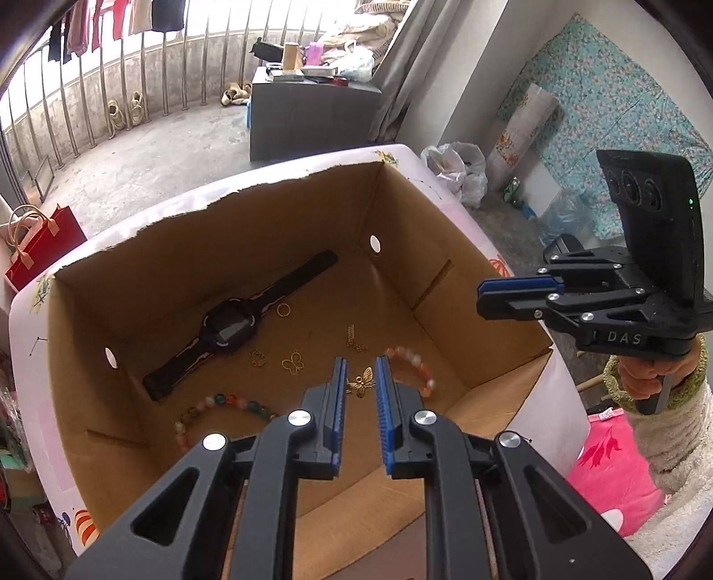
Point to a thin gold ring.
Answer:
(283, 309)

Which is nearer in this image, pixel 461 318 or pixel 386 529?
pixel 386 529

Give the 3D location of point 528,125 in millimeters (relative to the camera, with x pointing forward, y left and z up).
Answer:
(1080, -967, 986)

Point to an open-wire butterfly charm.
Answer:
(293, 362)

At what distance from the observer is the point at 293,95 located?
0.903m

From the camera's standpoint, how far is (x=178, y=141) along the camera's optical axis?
1092mm

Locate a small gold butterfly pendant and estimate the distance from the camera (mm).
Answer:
(362, 383), 230 mm

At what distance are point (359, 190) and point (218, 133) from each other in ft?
4.896

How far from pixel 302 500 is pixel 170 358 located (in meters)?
0.162

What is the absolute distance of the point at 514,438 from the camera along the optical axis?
6.7 centimetres

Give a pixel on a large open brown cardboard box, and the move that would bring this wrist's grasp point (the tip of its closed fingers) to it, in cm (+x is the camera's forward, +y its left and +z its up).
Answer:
(446,232), offset (7.7, -7.2, 8.9)

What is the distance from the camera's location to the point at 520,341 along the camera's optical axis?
184 millimetres

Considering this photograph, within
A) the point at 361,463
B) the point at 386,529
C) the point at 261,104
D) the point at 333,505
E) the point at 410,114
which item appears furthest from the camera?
the point at 410,114

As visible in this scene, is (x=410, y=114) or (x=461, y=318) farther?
(x=410, y=114)

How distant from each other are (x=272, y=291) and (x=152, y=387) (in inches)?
5.66

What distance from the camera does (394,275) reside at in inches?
11.07

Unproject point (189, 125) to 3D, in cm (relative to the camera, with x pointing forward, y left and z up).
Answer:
(119.0, 102.3, 107.0)

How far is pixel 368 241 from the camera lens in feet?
0.963

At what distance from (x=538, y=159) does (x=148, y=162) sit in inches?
88.70

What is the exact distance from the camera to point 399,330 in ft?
0.881

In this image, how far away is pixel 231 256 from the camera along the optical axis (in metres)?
0.208
